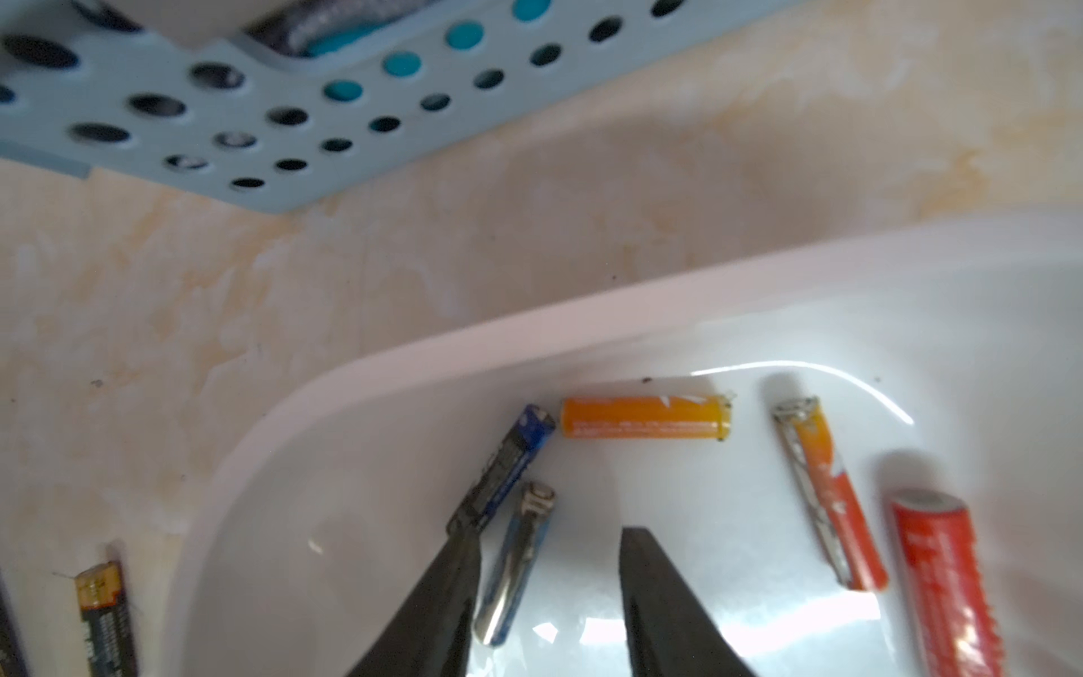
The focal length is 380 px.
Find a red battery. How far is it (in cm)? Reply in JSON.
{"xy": [956, 626], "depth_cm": 8.6}
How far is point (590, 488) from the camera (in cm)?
11.1
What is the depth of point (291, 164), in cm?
10.6
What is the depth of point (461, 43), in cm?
8.0
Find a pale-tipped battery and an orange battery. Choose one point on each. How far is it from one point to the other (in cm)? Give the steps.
Pale-tipped battery: pixel (524, 537), depth ≈ 10.8 cm
Orange battery: pixel (674, 417), depth ≈ 9.8 cm
Difference across the image ≈ 5.2 cm
Depth difference = 10.8 − 9.8 = 1.0 cm
Distance = √(difference across the image² + depth difference²) = √(5.2² + 1.0²) = 5.3 cm
